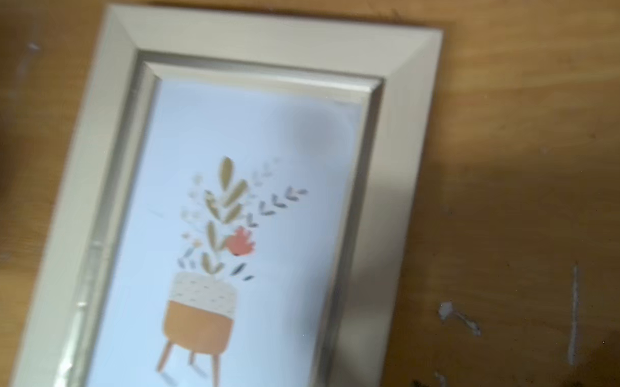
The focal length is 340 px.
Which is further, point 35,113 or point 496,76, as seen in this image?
point 35,113

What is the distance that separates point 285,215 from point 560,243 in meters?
0.100

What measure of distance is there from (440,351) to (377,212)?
0.171 feet

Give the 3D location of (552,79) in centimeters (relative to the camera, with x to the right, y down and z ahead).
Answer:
(9.0, -3.9, 12.9)

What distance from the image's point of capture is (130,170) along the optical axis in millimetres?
159

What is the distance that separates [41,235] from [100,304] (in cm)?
4.9

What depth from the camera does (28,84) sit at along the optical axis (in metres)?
0.183

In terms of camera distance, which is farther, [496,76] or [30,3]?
[30,3]

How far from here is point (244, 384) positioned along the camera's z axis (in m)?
0.132

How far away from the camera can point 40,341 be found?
5.79 inches

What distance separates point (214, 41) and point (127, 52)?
0.145ft

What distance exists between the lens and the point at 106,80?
0.541 ft

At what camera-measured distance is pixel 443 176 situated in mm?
131

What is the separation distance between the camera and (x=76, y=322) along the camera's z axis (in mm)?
147

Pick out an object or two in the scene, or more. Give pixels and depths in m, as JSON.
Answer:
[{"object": "scuffed wooden table", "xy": [562, 148], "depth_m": 0.124}]

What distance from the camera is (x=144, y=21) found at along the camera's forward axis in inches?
6.48

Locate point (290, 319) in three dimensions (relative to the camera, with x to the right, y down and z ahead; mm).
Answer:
(-8, 46, 133)

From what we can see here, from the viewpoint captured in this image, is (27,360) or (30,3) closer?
(27,360)
